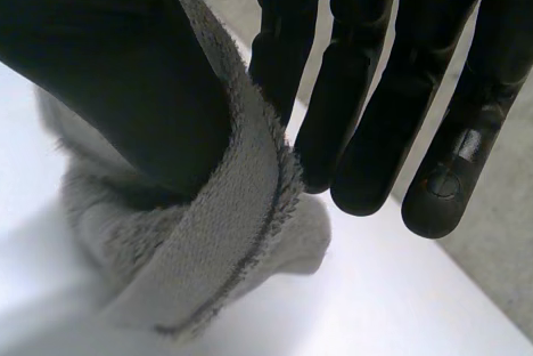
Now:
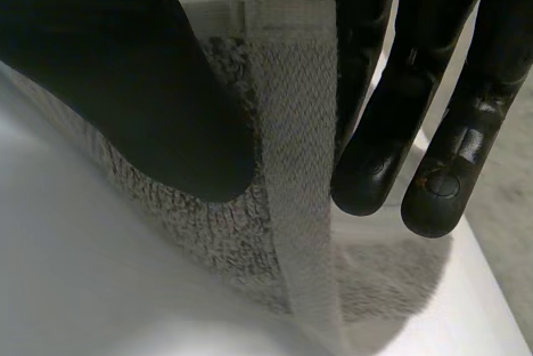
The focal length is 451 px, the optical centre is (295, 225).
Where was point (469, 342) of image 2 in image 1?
out of view
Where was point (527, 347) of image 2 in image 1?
[504, 316]
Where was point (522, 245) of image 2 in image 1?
[467, 220]
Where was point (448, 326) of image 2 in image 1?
out of view
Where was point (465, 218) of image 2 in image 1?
hidden
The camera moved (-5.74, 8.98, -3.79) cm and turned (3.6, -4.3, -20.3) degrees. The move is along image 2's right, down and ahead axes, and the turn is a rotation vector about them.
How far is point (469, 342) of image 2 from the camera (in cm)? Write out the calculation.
Match in image 1: out of view, so can't triangulate
Depth by eye ~ 38.7 cm
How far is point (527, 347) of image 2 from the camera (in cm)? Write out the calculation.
Match in image 1: (504, 316)
Lens distortion: small
With the camera's turn undone = (504, 316) rotated by (-3.6, 4.3, 20.3) degrees = (498, 427)
Disparity in y = 427 - 347 = 80 px
Pixels from centre = 427 - 225 = 202 px
Depth = (focal length * move down - pixels from centre * move ahead) / disparity = (451 * 8.98 - 202 * (-3.79)) / 80 = (4049.98 - (-765.58)) / 80 = 4815.56 / 80 = 60.2 cm
